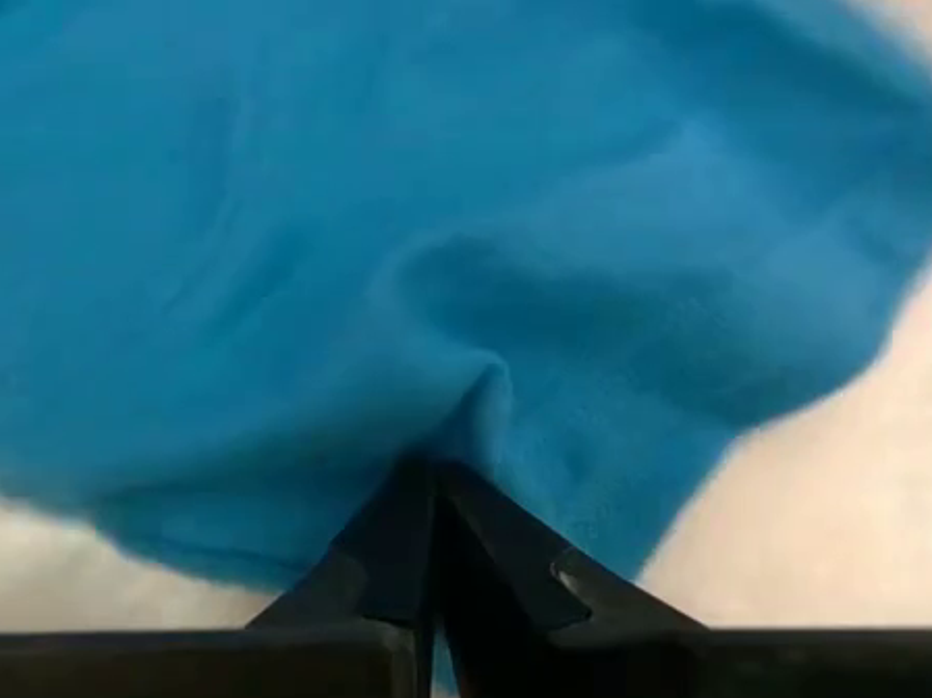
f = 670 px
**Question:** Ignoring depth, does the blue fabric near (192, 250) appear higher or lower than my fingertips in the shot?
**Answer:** higher

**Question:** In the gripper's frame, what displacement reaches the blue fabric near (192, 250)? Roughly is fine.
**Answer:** left: 0.04 meters, up: 0.04 meters and forward: 0.02 meters

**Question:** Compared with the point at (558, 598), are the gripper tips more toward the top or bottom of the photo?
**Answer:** top

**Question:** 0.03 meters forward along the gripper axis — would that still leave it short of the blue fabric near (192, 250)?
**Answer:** no

